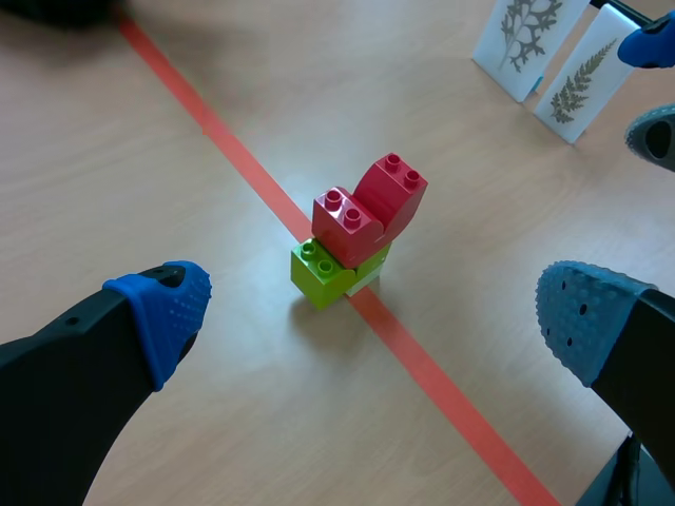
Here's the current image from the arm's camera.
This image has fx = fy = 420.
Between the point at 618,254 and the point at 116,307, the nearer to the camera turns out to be the point at 116,307.
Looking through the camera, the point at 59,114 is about 354 millimetres away.
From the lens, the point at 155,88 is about 381 millimetres away.
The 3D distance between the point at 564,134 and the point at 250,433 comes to 395 millimetres.
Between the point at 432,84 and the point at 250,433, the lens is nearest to the point at 250,433.
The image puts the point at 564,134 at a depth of 410 millimetres.
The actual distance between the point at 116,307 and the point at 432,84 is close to 417 millimetres.
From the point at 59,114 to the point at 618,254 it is 495 millimetres.
